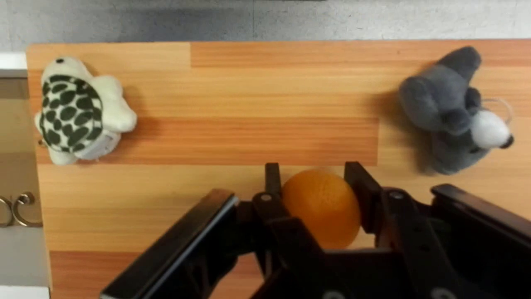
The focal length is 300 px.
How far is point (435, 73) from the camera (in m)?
0.156
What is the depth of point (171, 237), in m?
0.100
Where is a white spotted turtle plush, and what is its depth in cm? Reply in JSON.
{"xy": [72, 112], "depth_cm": 16.9}
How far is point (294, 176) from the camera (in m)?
0.162
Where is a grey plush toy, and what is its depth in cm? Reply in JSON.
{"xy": [439, 99], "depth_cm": 15.0}
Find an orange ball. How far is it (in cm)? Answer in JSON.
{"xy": [323, 207], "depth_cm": 14.5}
